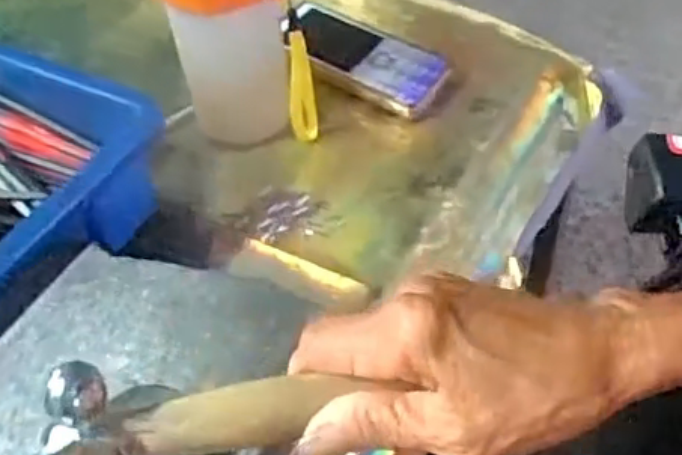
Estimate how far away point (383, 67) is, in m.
0.564
